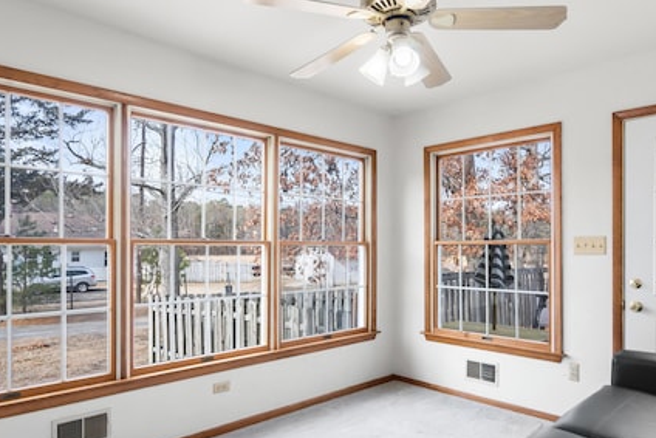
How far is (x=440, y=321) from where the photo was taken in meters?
4.20

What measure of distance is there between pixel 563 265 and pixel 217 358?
264cm

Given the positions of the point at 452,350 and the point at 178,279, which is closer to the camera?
the point at 178,279

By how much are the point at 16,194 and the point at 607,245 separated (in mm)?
3696

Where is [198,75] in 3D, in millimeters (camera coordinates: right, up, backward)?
(-867, 960, -3241)

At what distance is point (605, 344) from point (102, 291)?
132 inches

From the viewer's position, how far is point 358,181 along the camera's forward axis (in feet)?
14.5

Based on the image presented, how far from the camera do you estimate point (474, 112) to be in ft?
13.1

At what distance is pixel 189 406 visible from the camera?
300 centimetres

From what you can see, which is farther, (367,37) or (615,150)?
(615,150)

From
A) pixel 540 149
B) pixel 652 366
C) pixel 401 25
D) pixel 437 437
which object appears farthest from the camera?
pixel 540 149

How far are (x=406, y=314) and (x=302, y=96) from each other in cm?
223

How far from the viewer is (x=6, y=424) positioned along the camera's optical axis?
2.32m

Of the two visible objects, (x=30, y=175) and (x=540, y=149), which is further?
(x=540, y=149)

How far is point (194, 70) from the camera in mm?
3220

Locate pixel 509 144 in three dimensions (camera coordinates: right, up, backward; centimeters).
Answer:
(149, 60, -382)

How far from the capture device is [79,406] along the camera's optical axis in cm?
256

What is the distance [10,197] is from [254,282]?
1657 mm

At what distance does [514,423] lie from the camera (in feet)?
10.8

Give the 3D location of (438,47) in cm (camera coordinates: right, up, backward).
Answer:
(72, 110, -307)

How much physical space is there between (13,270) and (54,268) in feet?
0.64

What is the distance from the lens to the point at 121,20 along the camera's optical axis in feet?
9.14

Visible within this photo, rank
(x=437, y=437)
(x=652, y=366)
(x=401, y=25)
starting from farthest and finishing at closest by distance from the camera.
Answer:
(x=437, y=437)
(x=652, y=366)
(x=401, y=25)
